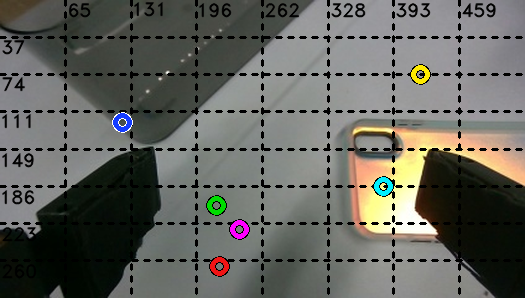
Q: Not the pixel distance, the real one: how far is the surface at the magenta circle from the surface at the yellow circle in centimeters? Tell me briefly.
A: It's about 17.3 cm.
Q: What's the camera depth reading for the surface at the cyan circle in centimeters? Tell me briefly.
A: Roughly 16.7 cm.
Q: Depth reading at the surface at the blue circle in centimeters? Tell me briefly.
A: The camera is 19.7 cm from the surface at the blue circle.
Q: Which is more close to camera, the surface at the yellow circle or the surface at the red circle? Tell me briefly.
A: Going with the surface at the red circle.
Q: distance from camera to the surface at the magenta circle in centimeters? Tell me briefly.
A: 16.3 cm from the camera.
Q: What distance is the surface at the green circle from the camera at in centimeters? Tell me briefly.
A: It's roughly 16.9 cm from the lens.
